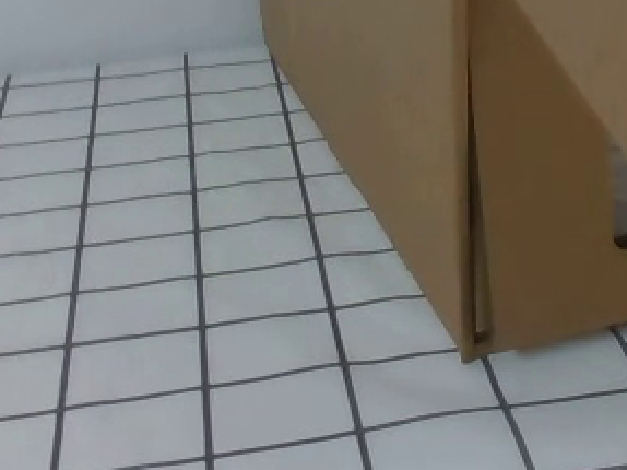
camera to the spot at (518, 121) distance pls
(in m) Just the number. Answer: 0.388
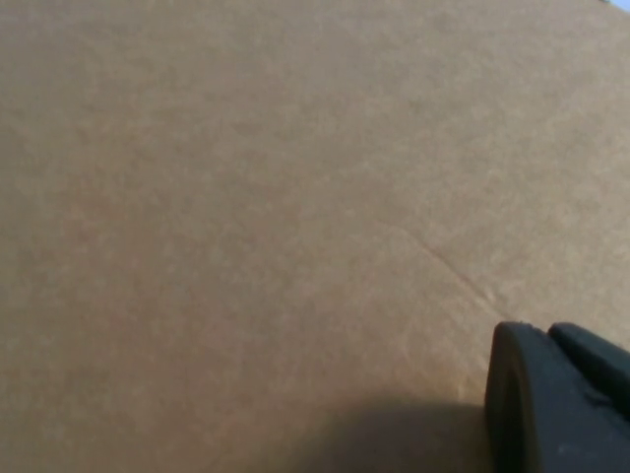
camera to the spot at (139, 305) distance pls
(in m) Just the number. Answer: 0.139
